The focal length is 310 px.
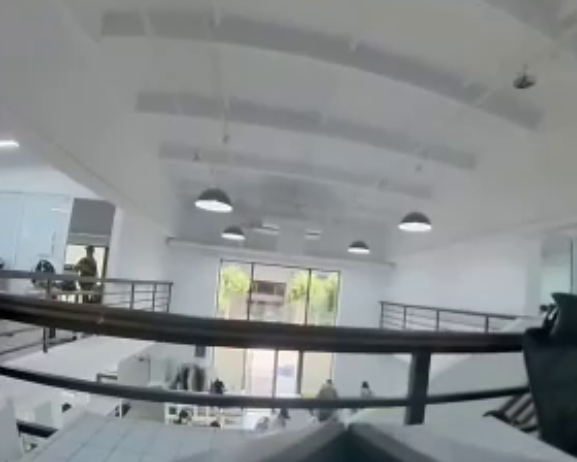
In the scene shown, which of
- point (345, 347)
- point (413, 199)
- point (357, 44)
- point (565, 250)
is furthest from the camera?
point (413, 199)

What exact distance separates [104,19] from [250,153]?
2.985 meters

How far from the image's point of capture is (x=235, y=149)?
5349mm

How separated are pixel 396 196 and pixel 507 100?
9.692ft

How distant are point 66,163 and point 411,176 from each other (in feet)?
17.187

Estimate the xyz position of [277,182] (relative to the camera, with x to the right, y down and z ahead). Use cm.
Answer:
(-22.8, -94.8, 613.4)

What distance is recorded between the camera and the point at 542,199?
11.180 ft

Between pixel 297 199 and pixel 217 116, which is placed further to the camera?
pixel 297 199

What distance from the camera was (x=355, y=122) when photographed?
14.822 feet

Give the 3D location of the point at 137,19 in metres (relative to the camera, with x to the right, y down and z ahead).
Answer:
(-1.686, -2.307, 3.029)

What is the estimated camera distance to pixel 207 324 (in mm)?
824

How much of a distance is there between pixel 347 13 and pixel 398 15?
0.495 metres

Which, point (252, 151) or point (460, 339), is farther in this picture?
point (252, 151)

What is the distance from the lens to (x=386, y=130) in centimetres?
458.0

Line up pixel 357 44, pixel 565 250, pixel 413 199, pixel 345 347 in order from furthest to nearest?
pixel 413 199 → pixel 565 250 → pixel 357 44 → pixel 345 347

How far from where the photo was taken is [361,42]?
122.23 inches

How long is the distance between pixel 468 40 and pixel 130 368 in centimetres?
738.9

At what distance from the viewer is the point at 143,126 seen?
4821 millimetres

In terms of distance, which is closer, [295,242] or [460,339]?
[460,339]

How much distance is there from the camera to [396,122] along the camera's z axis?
4306mm

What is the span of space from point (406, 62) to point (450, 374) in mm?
3415

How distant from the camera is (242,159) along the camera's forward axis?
18.065 ft

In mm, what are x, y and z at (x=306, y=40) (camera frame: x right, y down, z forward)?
(141, -2096, 3207)
